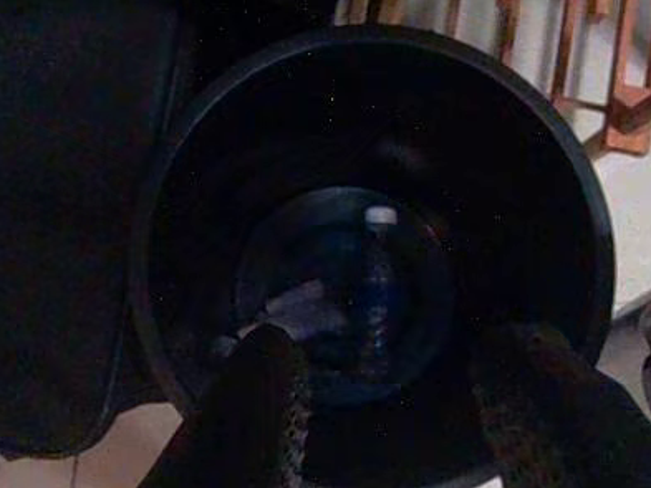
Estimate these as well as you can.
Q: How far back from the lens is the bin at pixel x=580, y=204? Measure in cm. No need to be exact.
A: Estimated at 36 centimetres.
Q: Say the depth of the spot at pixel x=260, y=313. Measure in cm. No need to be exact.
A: 58 centimetres, roughly.
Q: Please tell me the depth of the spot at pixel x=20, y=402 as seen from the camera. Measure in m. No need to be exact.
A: Around 0.31 metres.
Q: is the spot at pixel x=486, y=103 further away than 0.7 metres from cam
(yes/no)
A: no
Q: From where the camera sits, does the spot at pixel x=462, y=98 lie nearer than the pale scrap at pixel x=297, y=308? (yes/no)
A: yes
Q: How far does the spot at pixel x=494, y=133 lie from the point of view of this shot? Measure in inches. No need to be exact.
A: About 16 inches.
